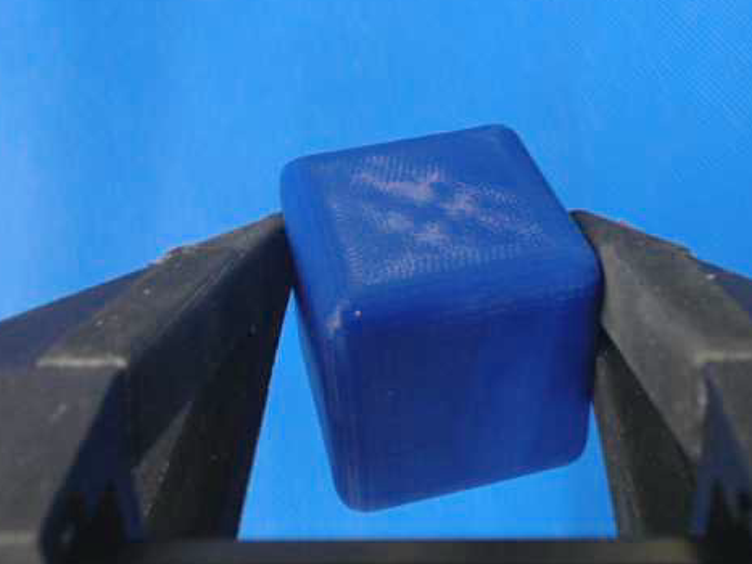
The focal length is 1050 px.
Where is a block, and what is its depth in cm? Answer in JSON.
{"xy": [438, 311], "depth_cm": 13.5}
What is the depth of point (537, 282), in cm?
13.6
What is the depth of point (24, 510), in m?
0.080
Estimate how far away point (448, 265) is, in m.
0.137
